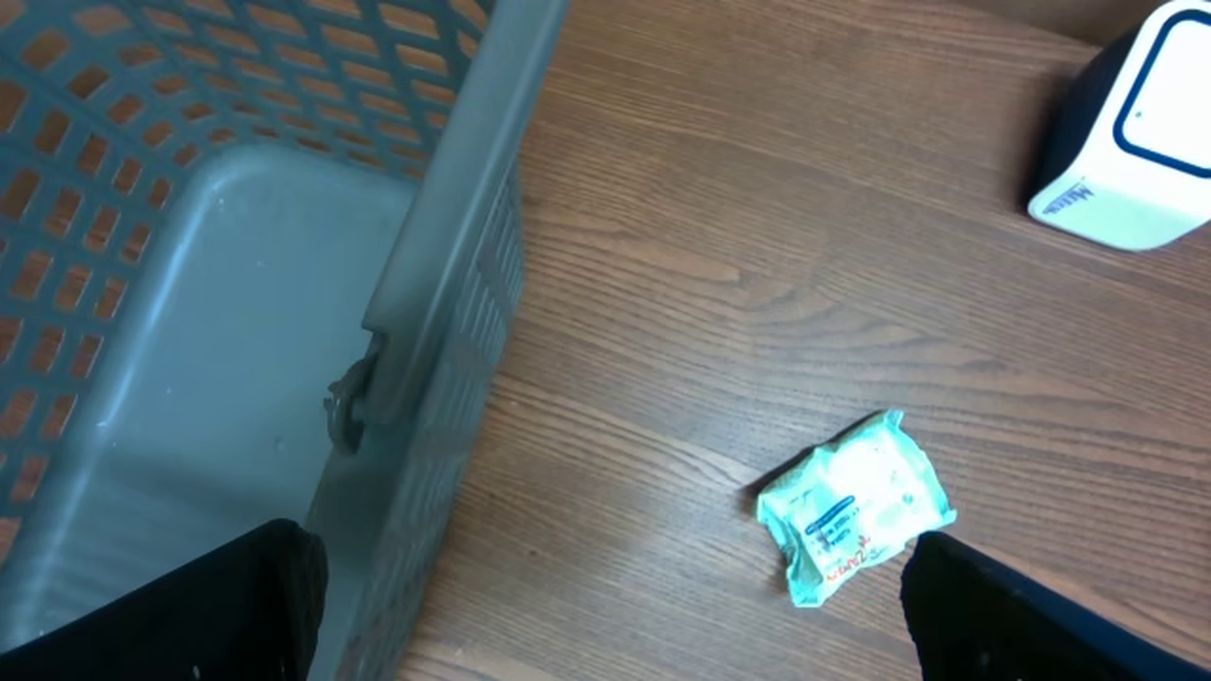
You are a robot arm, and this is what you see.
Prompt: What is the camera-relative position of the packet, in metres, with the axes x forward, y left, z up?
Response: [0.367, -0.149, -0.094]

